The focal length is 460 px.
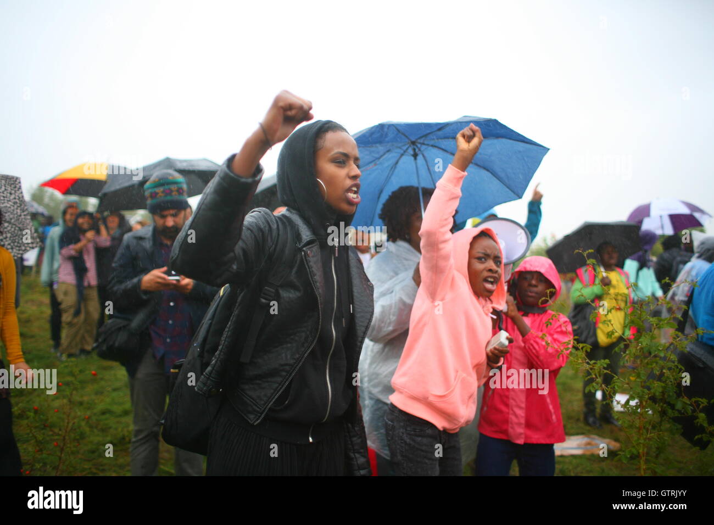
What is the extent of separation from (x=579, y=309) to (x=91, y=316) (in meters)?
6.62

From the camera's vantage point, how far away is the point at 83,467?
3582mm

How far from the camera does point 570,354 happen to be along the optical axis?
91.0 inches

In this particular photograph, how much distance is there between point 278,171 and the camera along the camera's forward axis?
1.83 m

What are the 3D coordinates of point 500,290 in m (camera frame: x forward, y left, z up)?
(2.77, -0.87, -0.17)

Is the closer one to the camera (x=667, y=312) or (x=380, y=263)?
(x=380, y=263)

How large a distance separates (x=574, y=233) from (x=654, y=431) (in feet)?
12.0

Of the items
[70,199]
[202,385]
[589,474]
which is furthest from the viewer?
[70,199]

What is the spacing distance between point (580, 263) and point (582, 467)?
2.19 m

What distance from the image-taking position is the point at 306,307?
1.65 meters

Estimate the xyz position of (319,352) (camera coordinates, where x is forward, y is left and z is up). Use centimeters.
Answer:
(169, 14, -33)

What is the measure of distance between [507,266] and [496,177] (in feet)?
2.14

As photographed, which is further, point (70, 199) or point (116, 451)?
point (70, 199)

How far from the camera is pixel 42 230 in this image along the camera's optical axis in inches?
469

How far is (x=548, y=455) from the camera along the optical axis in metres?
2.71

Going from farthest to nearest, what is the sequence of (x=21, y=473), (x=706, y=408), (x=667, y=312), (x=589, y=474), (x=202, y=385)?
(x=667, y=312) > (x=589, y=474) > (x=706, y=408) > (x=21, y=473) > (x=202, y=385)

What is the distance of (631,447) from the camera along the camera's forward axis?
2117mm

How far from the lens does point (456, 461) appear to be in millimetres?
2350

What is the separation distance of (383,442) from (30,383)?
1.97 m

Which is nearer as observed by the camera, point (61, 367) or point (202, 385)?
point (202, 385)

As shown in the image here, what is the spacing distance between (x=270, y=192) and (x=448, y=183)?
2.94 meters

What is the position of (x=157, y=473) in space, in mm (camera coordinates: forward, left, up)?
(3357, 1459, -1543)

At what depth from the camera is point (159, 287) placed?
2.70 meters
